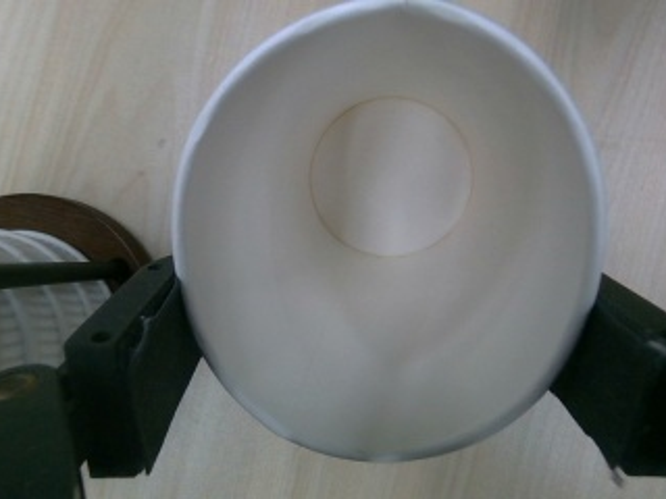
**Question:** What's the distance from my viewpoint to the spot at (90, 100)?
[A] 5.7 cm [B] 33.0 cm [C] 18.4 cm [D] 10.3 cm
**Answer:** C

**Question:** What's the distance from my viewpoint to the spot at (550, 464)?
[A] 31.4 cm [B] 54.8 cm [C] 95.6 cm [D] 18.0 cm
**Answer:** D

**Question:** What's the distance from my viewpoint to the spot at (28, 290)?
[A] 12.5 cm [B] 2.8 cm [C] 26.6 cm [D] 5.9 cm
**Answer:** A

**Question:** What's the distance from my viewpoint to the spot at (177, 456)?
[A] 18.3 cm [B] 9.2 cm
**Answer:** A

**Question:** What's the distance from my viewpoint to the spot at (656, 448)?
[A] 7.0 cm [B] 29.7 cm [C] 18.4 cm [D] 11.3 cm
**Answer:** A

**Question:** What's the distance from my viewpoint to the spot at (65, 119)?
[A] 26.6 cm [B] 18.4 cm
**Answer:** B

